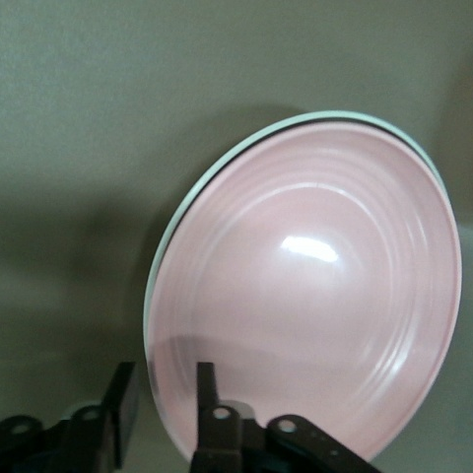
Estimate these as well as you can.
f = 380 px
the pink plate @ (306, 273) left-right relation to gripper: right
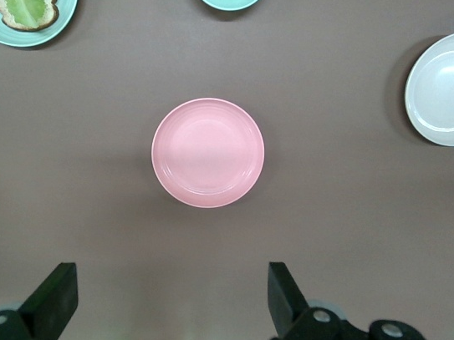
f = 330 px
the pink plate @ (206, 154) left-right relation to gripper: right
